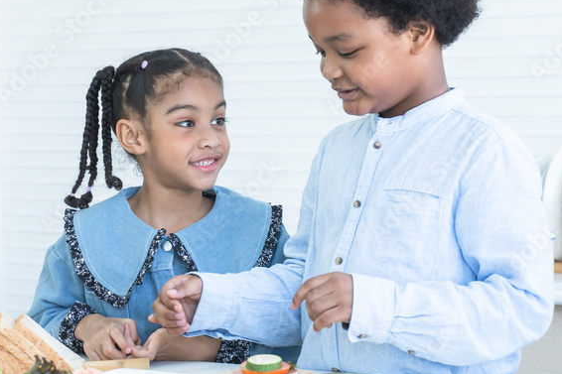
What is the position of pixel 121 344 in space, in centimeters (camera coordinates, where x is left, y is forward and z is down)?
(30, 185, 30)

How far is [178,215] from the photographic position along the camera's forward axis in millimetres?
2186

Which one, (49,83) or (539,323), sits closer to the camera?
(539,323)

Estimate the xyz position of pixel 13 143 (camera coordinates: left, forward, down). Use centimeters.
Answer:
(118, 440, -19)

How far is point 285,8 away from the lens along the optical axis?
12.3 feet

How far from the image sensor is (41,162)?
4341 millimetres

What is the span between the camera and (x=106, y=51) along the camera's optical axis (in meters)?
4.12

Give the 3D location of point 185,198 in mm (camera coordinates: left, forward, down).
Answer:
(212, 2196, 27)

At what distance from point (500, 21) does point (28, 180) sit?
2196 millimetres

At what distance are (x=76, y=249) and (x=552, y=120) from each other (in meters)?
1.79

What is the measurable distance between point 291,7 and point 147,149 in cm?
170

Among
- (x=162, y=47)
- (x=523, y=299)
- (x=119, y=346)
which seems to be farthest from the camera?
(x=162, y=47)

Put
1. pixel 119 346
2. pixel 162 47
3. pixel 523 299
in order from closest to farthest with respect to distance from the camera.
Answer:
pixel 523 299
pixel 119 346
pixel 162 47

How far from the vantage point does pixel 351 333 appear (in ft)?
4.80

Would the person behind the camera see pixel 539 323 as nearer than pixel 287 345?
Yes

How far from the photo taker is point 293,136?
3769 mm

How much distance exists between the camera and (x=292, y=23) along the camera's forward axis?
12.3 ft

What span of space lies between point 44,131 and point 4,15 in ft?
1.79

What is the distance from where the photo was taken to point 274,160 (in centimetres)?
380

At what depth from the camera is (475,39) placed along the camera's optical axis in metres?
3.38

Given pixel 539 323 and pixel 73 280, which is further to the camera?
pixel 73 280

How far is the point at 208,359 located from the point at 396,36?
753mm

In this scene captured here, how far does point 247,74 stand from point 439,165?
2237mm
